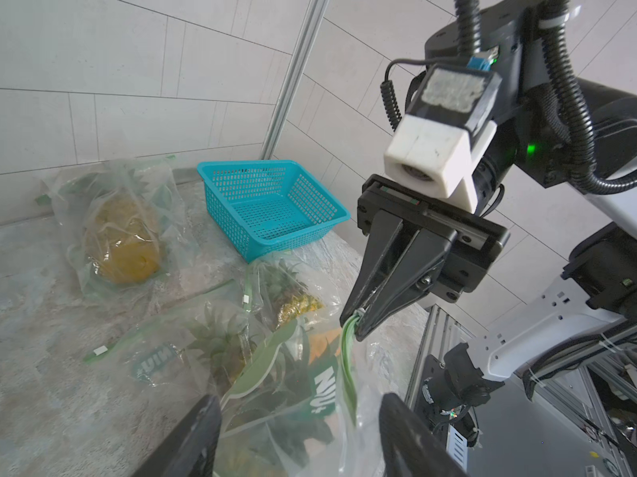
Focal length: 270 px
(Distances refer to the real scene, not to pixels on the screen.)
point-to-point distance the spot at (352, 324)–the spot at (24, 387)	39.9 cm
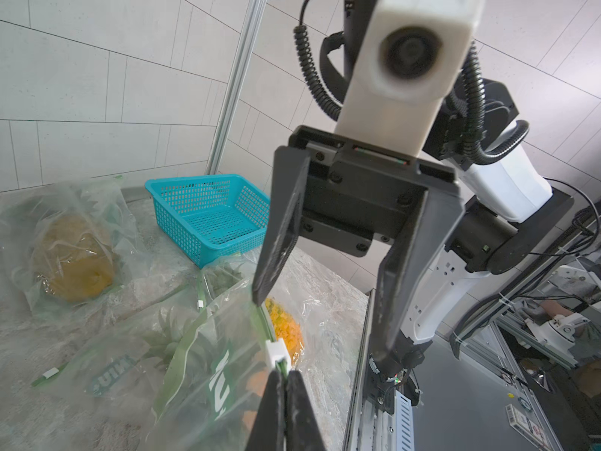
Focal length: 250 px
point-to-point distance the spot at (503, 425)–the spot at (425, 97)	88.6 cm
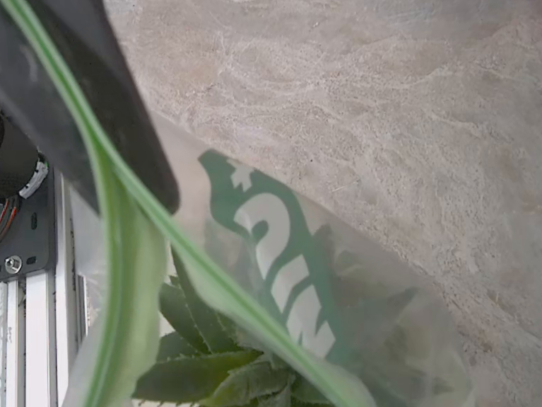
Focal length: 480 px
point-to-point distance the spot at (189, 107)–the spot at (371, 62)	17.5 cm
